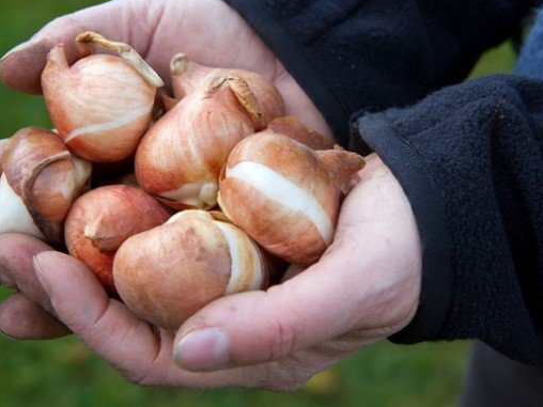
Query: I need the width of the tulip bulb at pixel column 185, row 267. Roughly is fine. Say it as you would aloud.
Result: Thirty-five millimetres.
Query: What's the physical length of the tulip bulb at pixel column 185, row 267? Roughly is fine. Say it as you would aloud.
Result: Fifty-two millimetres.
